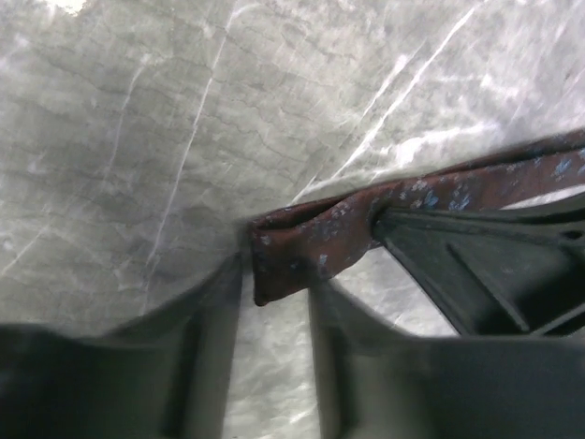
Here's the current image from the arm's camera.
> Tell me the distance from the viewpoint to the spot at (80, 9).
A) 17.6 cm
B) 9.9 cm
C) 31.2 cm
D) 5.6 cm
B)
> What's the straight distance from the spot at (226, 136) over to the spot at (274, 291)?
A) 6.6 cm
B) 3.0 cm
A)
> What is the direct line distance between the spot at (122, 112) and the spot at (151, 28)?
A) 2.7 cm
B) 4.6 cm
A)
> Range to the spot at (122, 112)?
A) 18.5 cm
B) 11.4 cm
B)
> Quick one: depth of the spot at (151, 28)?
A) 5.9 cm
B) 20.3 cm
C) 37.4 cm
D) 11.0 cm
D)
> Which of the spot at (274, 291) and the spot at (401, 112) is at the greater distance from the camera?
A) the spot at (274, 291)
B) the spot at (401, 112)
B)
